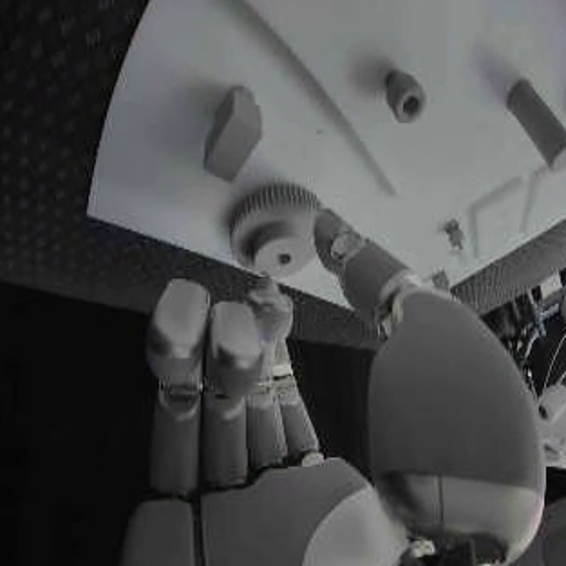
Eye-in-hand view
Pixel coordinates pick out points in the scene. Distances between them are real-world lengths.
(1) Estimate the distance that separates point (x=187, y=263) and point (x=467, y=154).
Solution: About 19.0 cm.
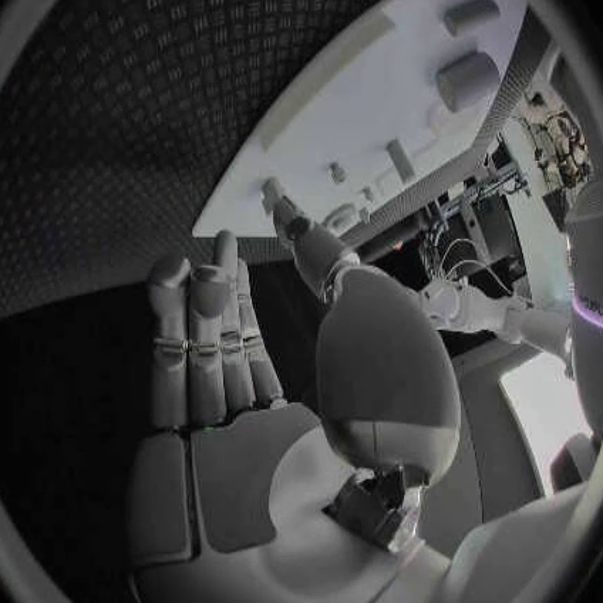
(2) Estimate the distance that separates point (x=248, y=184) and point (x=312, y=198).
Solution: About 10.0 cm.
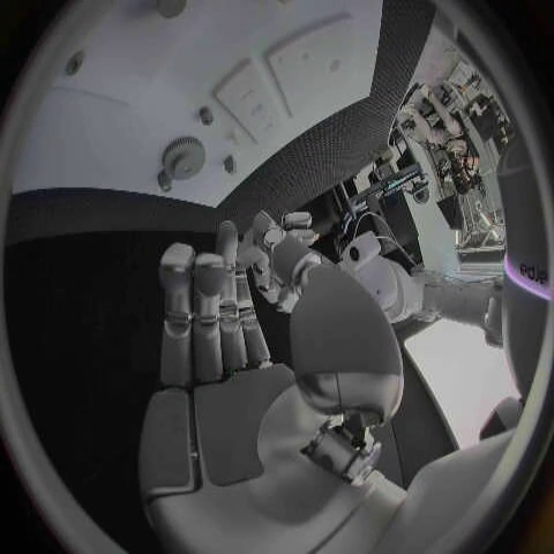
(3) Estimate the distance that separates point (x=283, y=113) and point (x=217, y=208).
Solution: About 24.4 cm.
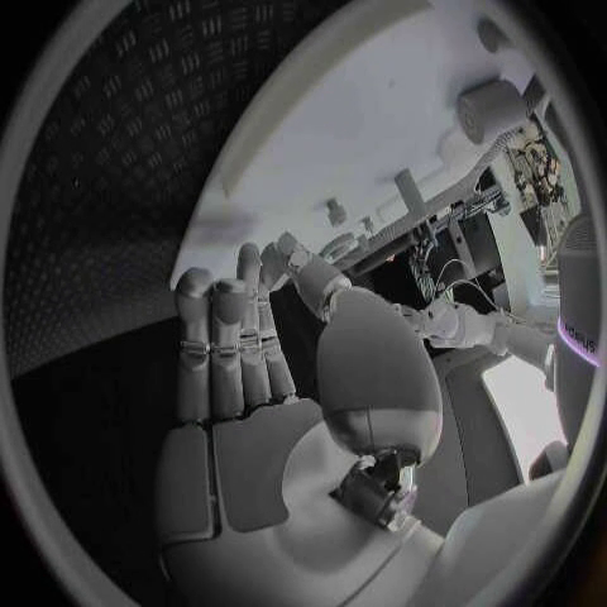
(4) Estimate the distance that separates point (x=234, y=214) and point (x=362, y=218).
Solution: About 18.9 cm.
